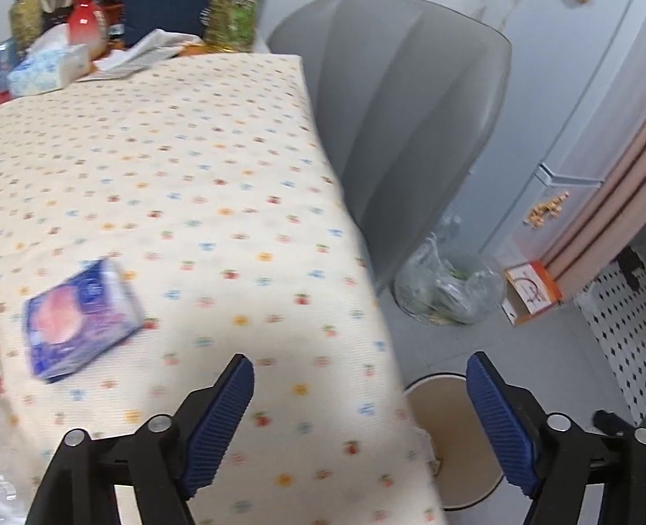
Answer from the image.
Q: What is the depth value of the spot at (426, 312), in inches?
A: approx. 41.0 in
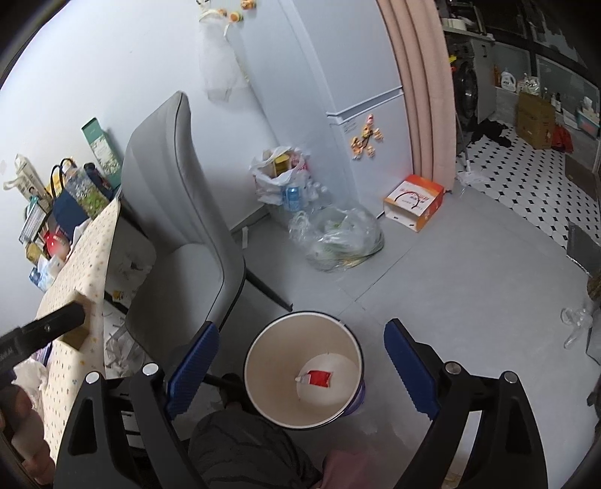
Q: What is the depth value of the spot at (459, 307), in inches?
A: approx. 28.0 in
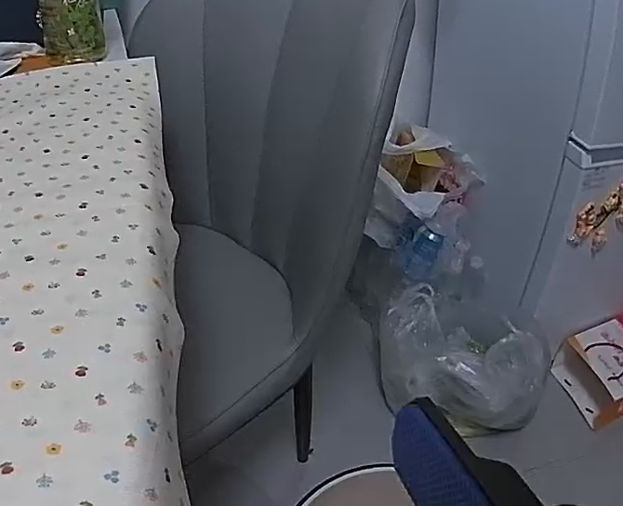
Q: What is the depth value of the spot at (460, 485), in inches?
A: approx. 3.6 in
